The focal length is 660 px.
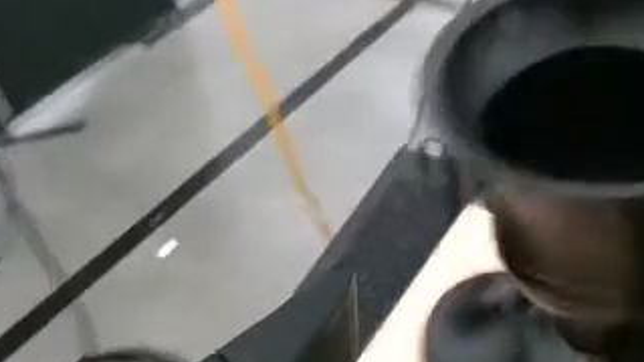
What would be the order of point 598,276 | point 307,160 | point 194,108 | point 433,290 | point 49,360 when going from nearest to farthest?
point 598,276
point 433,290
point 49,360
point 307,160
point 194,108

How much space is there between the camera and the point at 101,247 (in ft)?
5.627

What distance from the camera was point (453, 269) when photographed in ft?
0.803

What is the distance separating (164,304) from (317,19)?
1318 millimetres

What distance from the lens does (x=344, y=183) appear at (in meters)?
1.747

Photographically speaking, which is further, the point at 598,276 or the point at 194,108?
the point at 194,108

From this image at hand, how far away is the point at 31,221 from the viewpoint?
184.1cm

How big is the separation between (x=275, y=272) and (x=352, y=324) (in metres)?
1.487

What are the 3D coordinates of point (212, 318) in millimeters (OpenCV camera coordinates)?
(-235, 304, 1497)

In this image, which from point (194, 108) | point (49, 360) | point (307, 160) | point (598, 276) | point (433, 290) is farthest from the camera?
point (194, 108)

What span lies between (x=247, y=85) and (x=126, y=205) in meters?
0.585

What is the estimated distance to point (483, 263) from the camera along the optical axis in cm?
24.3

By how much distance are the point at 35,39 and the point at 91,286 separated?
869 mm

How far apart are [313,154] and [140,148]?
1.762 ft

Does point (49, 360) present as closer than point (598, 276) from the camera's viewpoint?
No

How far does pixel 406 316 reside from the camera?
0.234 m

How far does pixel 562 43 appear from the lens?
7.7cm

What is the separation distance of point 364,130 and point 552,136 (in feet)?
5.997

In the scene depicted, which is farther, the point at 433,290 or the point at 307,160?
the point at 307,160

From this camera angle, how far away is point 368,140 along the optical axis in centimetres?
186.7

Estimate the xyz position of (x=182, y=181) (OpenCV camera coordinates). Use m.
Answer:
(-0.375, 0.000, 1.872)

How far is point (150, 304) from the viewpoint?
155.9 centimetres

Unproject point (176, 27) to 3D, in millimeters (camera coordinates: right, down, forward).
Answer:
(-539, -582, 2567)
